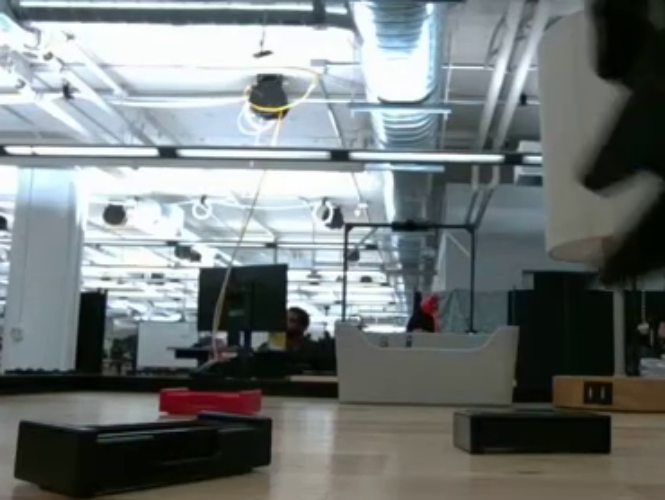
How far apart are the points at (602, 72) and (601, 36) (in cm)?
1.7
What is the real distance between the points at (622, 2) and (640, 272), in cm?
11.5
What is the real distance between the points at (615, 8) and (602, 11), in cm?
0.6
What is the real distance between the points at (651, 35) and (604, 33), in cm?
2.0
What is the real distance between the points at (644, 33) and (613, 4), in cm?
1.8
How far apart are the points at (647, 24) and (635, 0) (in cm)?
1.1
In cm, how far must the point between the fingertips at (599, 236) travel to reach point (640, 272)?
2.8
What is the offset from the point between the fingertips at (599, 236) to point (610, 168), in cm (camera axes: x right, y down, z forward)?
-0.5, -1.8, -2.4
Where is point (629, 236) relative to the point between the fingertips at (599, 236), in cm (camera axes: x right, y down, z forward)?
2.0, -0.3, 2.6
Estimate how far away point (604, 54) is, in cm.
26.8
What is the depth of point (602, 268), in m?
0.22
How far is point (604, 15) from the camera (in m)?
0.25
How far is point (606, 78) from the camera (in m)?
0.27
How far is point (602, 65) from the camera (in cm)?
26.9
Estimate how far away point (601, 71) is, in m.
0.27
